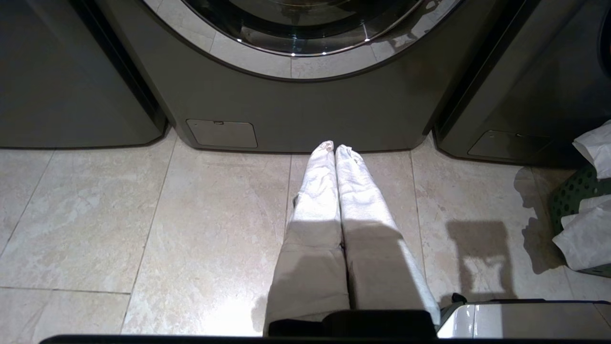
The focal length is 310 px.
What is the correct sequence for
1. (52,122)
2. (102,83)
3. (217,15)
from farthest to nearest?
(52,122) → (102,83) → (217,15)

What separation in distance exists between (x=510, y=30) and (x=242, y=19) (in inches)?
18.28

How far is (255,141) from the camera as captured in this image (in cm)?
80.5

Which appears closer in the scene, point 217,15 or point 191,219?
point 217,15

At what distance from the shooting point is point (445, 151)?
0.853m

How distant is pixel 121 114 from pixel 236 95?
305 mm

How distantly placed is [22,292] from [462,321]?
937mm

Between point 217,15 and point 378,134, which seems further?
point 378,134

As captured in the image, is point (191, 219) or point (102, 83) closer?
point (102, 83)

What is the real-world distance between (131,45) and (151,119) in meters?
0.282

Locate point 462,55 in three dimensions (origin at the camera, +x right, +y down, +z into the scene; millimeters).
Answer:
(289, -222, 573)

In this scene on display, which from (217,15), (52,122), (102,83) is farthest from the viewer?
(52,122)

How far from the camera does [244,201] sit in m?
0.809

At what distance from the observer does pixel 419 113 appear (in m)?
0.722

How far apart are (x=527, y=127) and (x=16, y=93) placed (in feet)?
3.726

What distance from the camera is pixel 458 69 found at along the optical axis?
1.997 ft

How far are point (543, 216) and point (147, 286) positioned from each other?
3.228 feet

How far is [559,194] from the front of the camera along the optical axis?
749 mm

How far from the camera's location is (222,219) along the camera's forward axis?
78.7 cm

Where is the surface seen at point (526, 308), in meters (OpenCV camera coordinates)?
(0.339, 0.204, 0.474)

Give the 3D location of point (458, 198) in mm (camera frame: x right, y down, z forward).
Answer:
(398, 59, 812)

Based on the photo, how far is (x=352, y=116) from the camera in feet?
2.350

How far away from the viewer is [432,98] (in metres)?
0.677
